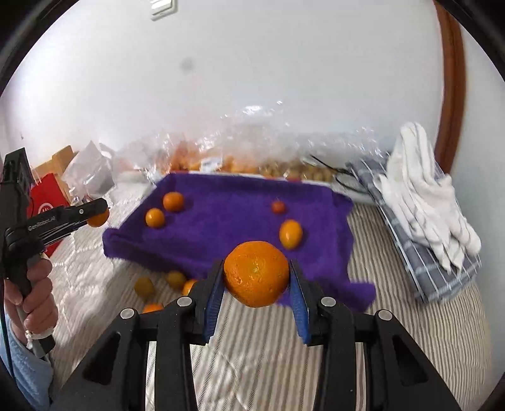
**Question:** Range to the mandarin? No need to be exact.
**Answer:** ~10 cm.

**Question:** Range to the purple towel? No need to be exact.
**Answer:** ~31 cm.

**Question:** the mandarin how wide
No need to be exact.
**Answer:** ~4 cm.

